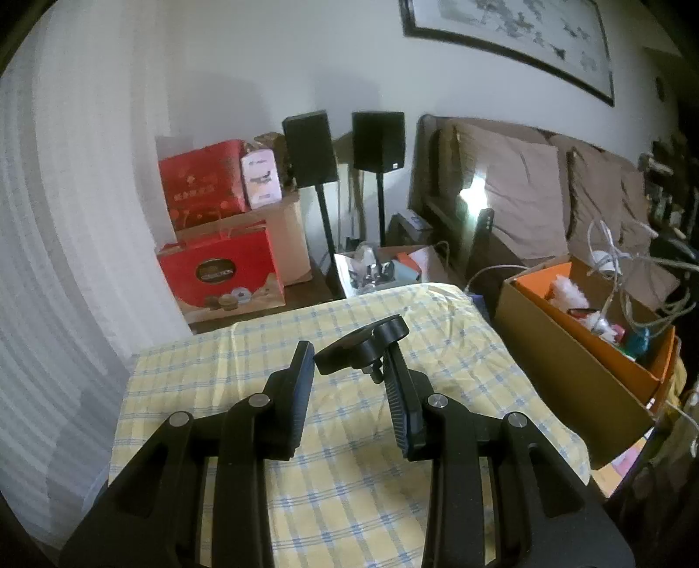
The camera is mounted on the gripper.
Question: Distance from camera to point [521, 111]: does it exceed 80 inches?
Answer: no

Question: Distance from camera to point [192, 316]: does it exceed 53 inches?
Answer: no

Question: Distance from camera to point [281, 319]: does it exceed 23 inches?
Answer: no

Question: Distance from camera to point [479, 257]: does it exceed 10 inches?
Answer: yes

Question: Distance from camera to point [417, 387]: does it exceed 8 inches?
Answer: no

